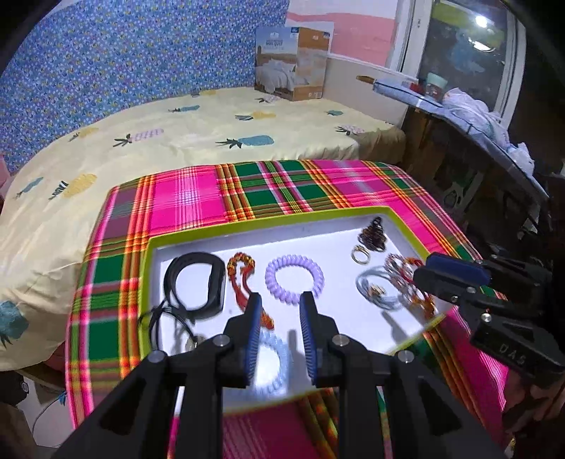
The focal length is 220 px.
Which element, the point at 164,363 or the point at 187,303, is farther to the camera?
the point at 187,303

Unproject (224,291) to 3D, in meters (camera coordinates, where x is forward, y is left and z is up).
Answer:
(0.182, 0.048, -0.042)

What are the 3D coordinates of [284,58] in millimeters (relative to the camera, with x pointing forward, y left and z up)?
(949, -29, 1097)

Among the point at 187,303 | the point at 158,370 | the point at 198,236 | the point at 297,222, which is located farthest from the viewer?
the point at 297,222

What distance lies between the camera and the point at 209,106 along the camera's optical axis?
88.4 centimetres

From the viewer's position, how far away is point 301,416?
0.390 feet

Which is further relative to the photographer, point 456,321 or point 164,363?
point 456,321

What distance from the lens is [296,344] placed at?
15.8cm

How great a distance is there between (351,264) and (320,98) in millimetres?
1453

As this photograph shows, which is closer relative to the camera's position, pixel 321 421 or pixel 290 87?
pixel 321 421

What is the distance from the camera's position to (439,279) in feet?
0.395

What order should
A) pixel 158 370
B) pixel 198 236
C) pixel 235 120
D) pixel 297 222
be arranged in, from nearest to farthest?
pixel 158 370
pixel 198 236
pixel 297 222
pixel 235 120

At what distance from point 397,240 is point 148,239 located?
0.296 metres

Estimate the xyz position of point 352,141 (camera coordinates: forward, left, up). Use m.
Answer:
(0.706, -0.267, 0.370)

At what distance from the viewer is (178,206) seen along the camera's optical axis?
0.251 m

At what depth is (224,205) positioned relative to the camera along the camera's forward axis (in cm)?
26.1

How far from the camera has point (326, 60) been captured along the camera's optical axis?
1043mm

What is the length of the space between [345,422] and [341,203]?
28.1 centimetres

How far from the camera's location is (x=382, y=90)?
0.458 m

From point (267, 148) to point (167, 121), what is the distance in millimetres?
519

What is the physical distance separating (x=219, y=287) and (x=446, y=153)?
137.5cm

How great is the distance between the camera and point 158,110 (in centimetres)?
81.8

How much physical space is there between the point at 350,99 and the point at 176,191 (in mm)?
1355
